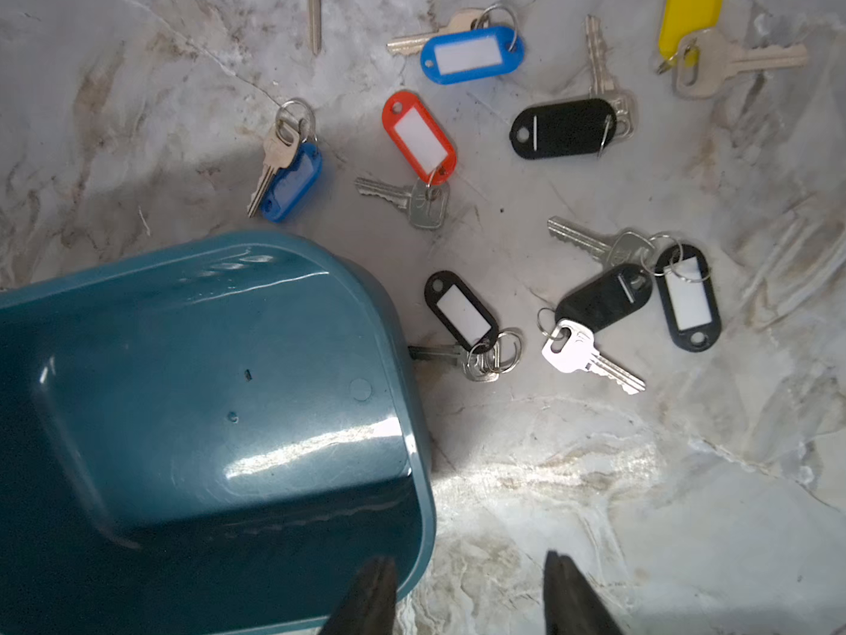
Operator: If this image had been mistakenly mirrored left-to-right, on which side of the orange-red tag located at (413, 129) would the black-tagged key located at (573, 127) appear, right or left?
Robot: Left.
Operator: If I tell someone standing where the camera is to look right of the black-tagged key located at (573, 127) to find the orange-red tag located at (413, 129), is that correct advice?
Robot: No.
Operator: Which side should I shove the blue-tagged key located at (296, 177) from, right or left, so it slides out of the frame across the more distant side edge?
Robot: Left.
